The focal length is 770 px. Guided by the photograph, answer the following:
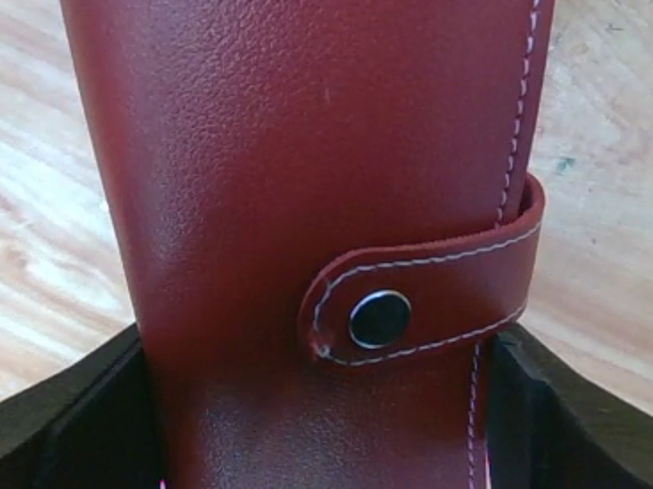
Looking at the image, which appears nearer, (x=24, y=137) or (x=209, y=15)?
(x=209, y=15)

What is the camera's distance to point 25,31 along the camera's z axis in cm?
17.7

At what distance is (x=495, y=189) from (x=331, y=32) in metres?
0.034

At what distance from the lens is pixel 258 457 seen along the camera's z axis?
0.120 meters

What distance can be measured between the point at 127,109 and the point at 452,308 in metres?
0.055

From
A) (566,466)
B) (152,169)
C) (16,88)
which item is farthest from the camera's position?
(16,88)

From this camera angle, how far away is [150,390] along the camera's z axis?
4.70 inches

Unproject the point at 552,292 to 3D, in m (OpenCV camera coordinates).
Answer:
(0.056, 0.012, 0.187)

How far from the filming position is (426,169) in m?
0.104

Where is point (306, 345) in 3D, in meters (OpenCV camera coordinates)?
(-0.003, 0.015, 0.111)

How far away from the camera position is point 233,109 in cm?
9.7

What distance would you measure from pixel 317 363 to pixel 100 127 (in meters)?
0.045

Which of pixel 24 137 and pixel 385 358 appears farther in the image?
pixel 24 137

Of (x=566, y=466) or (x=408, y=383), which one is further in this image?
(x=408, y=383)

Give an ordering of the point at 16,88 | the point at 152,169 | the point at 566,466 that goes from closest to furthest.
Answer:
the point at 566,466
the point at 152,169
the point at 16,88

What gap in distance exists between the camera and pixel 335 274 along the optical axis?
0.348 ft

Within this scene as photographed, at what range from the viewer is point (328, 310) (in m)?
0.108

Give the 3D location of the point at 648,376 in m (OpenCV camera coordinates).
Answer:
(0.083, 0.034, 0.193)

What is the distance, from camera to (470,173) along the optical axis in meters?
0.107

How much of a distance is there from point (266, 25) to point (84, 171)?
10.8 cm

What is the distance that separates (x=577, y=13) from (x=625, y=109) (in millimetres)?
25

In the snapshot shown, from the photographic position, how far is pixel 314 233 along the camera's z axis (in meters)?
0.105

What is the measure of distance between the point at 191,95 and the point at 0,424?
4.6cm
